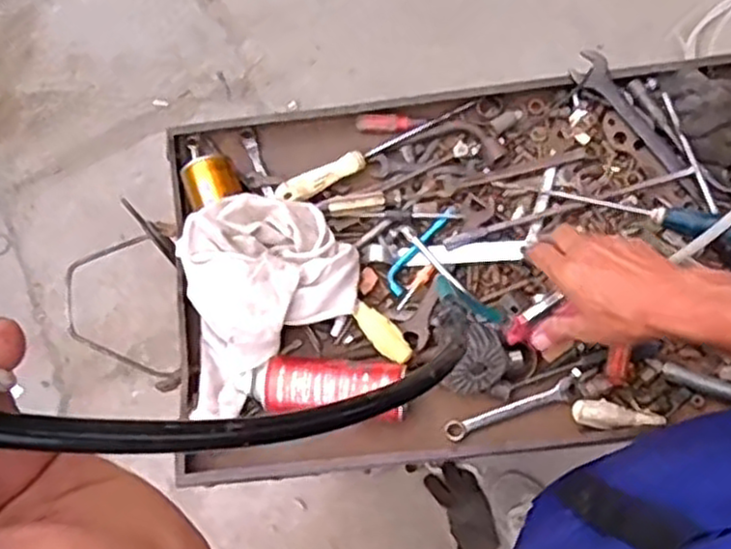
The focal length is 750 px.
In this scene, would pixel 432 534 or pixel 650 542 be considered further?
pixel 432 534

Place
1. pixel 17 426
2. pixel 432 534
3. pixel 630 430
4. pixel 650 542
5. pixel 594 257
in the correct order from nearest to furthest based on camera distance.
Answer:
pixel 17 426 < pixel 650 542 < pixel 594 257 < pixel 630 430 < pixel 432 534

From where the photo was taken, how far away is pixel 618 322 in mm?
569

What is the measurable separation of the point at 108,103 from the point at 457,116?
1.07 m

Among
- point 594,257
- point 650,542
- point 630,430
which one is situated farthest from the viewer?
point 630,430

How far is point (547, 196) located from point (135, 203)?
3.408 feet

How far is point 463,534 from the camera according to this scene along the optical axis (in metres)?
1.35

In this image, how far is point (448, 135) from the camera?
2.728 feet

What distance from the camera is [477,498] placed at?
1.35 m

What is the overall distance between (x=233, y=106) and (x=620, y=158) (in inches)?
39.28

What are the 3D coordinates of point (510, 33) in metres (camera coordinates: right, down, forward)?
(0.303, -0.504, 1.549)

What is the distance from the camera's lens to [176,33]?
1.65 meters

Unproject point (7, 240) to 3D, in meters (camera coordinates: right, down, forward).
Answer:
(-0.740, -0.071, 1.579)

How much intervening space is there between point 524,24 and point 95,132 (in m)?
0.94

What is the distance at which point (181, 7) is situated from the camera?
1.66 meters

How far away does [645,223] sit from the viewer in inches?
30.81

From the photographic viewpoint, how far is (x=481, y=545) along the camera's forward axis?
4.402 feet

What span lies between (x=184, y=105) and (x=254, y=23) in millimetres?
231

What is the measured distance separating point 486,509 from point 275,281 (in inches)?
31.17

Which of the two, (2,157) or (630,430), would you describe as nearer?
(630,430)

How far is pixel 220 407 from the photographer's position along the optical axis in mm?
765

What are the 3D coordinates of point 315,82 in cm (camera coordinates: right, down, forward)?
(-10.5, -40.4, 158.1)

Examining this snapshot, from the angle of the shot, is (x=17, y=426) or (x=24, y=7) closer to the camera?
(x=17, y=426)
